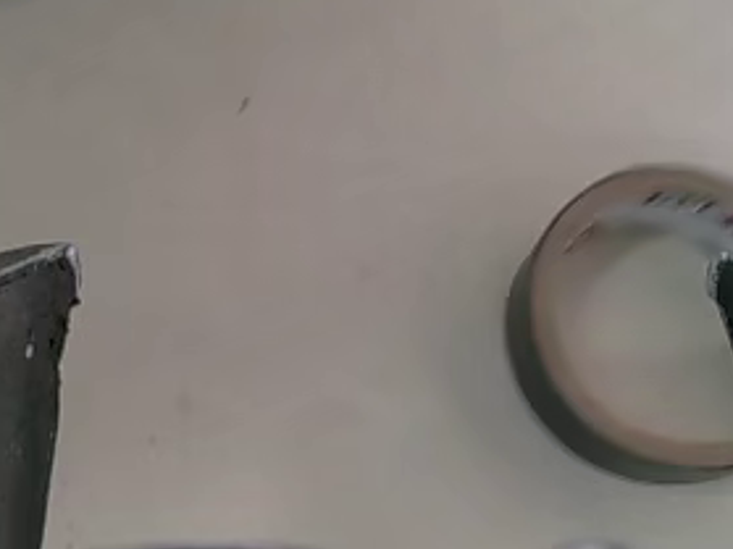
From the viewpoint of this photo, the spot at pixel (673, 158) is 19.4cm away.
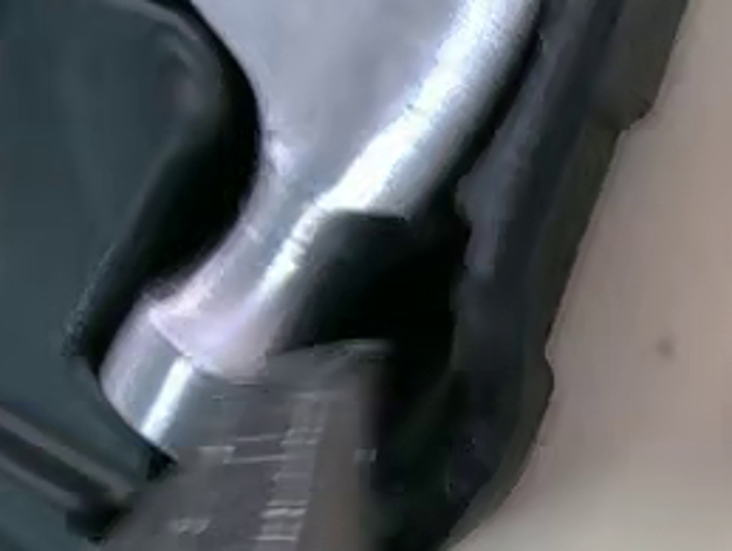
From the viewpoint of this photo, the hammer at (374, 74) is 11.0cm away.
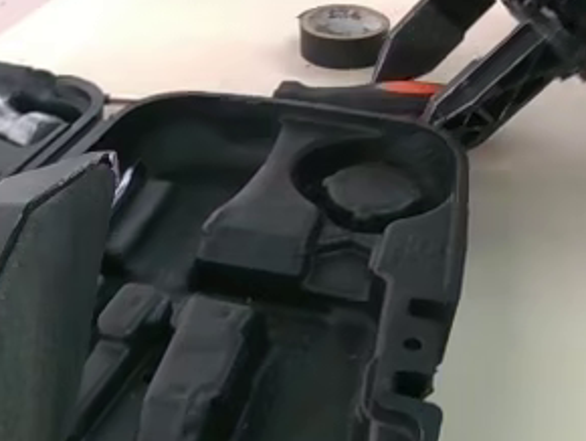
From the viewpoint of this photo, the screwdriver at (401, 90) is 34.6cm away.
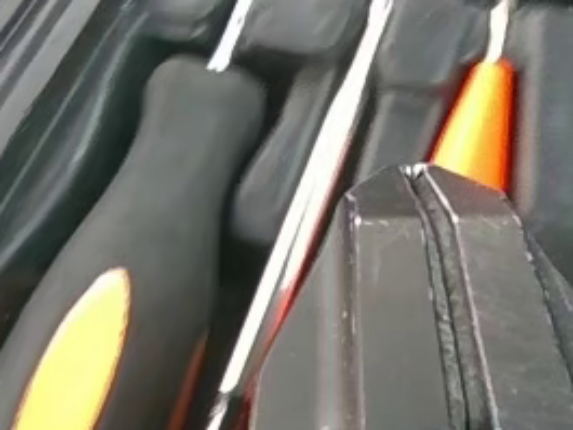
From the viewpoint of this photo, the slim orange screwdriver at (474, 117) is 11.9cm away.
